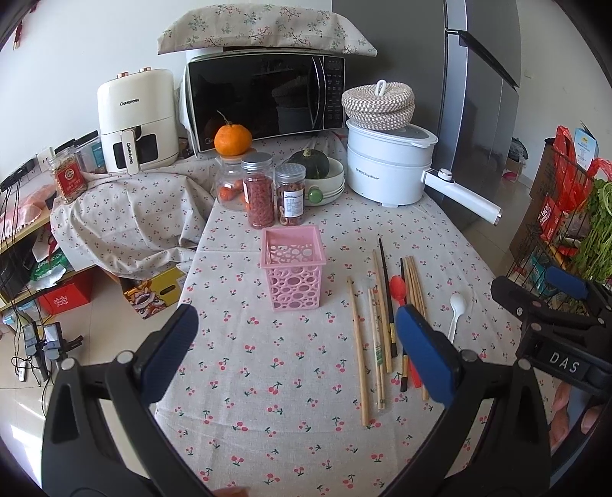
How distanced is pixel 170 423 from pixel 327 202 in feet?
1.69

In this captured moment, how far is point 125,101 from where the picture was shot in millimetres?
394

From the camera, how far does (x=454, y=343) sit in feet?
0.87

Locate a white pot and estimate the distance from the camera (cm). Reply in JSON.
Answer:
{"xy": [386, 168], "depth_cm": 47.5}

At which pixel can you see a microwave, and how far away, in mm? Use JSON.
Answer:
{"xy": [264, 99], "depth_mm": 536}

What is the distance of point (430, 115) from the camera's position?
0.55m

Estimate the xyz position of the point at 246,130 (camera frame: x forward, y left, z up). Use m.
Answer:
(0.463, 0.106, 0.236)

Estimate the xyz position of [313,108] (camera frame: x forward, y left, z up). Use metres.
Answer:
(0.614, -0.053, 0.386)

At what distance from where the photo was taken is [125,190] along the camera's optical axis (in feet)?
1.61

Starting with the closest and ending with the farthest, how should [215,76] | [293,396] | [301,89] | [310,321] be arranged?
[293,396] < [310,321] < [215,76] < [301,89]

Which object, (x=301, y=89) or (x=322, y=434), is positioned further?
(x=301, y=89)

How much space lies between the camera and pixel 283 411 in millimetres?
217

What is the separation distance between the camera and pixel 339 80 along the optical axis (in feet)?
1.89

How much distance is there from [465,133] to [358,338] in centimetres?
64.6

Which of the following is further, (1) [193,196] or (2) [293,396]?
(1) [193,196]

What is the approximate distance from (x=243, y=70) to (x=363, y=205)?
452 mm

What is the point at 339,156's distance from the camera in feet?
2.56

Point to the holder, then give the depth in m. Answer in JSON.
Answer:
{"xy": [293, 275], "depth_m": 0.284}

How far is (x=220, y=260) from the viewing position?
1.346 feet

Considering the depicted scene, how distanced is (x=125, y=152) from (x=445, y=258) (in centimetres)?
75.3
